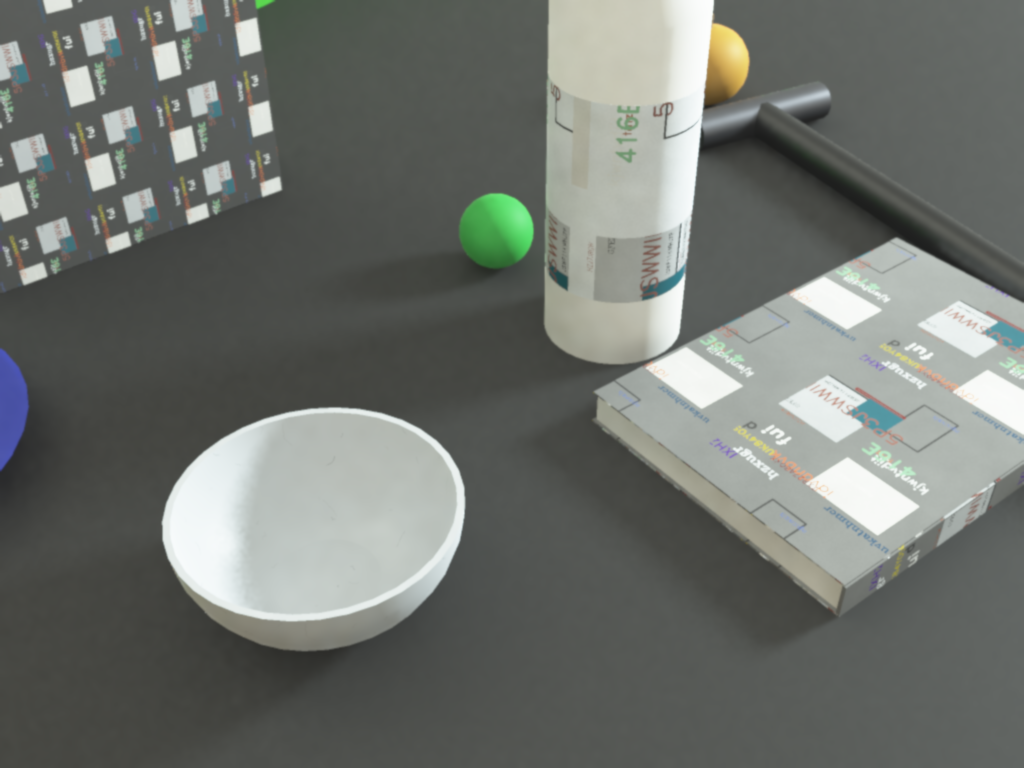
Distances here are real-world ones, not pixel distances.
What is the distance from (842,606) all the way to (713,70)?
0.47 m

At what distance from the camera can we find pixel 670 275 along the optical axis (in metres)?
0.61

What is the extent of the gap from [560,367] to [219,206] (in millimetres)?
270

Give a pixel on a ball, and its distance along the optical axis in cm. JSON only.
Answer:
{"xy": [496, 231], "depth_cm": 67.5}

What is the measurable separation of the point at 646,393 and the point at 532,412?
0.06 meters

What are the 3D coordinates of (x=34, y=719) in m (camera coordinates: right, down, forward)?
(-0.186, 0.131, 0.457)

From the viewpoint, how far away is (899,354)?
605 mm

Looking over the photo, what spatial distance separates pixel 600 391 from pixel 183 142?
1.038ft

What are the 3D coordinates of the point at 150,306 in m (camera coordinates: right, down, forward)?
(-0.209, -0.045, 0.676)

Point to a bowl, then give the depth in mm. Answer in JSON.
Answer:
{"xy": [315, 527], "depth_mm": 530}

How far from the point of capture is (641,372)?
59.4cm

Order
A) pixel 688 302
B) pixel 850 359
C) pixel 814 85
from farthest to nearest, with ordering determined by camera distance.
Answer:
pixel 814 85
pixel 688 302
pixel 850 359

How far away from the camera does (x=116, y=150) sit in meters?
0.69

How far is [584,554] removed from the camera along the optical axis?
523 mm

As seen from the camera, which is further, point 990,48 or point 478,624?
point 990,48

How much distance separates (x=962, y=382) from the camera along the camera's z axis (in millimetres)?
587

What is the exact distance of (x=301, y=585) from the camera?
50.5cm

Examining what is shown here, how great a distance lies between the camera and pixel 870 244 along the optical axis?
2.374ft

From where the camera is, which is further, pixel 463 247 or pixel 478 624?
pixel 463 247
